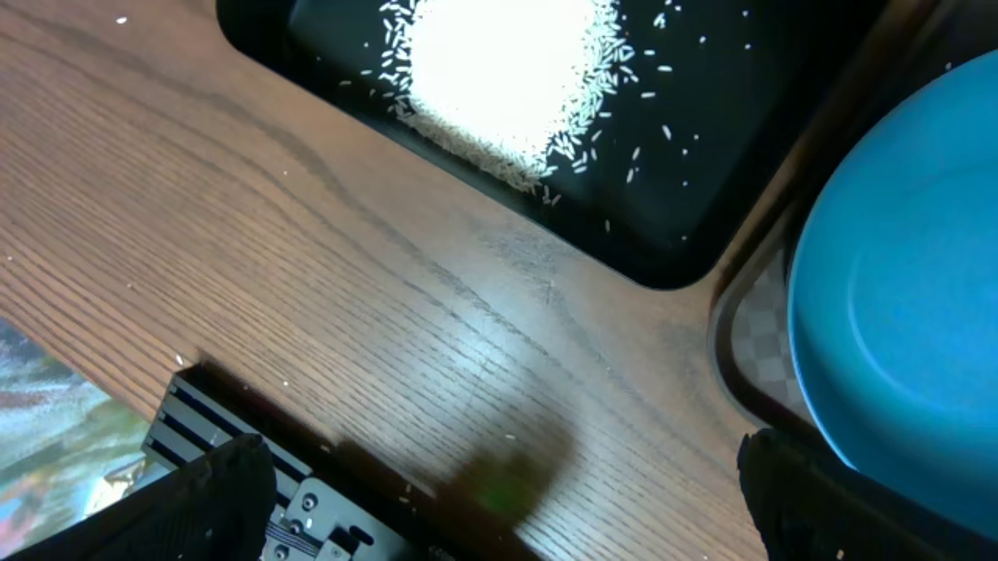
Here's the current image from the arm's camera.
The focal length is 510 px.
In this photo, the way the small light-blue bowl at (892, 320) must go, left or right, to reach the black tray at (739, 94) is left.
The vertical direction in the picture that takes the black tray at (739, 94) to the small light-blue bowl at (892, 320) is down.
